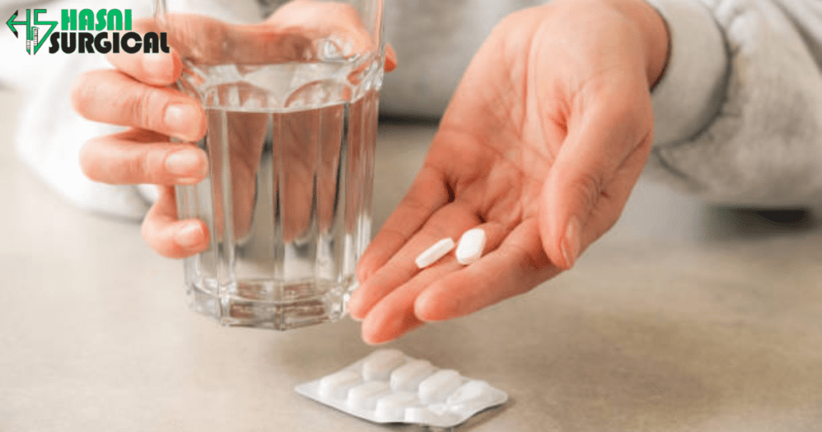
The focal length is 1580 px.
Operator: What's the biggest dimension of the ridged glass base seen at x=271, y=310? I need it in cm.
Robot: 6.0
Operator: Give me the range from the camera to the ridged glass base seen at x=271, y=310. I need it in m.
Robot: 0.596
